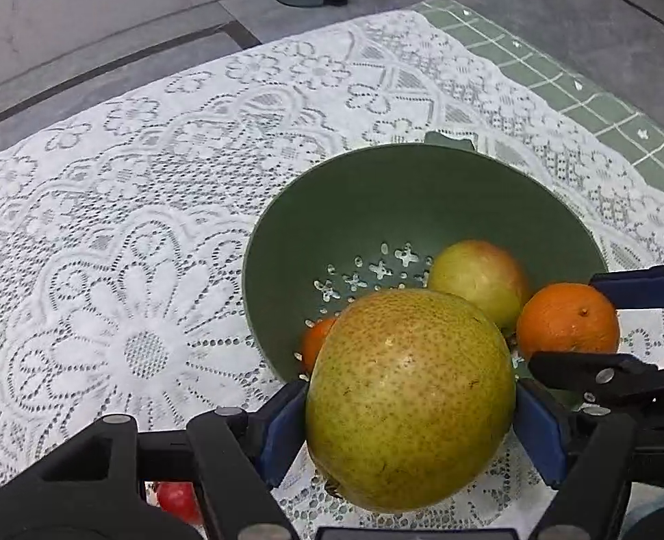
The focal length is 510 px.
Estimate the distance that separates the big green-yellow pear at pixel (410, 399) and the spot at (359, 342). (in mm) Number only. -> 20
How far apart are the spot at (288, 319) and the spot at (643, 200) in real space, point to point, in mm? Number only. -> 338
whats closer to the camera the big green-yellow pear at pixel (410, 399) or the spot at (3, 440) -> big green-yellow pear at pixel (410, 399)
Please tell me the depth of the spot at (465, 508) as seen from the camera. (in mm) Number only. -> 257
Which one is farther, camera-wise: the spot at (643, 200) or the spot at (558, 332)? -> spot at (643, 200)
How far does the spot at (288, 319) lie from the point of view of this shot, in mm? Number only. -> 301
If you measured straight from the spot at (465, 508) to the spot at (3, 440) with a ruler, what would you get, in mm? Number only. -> 299
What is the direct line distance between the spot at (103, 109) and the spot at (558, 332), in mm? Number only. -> 492
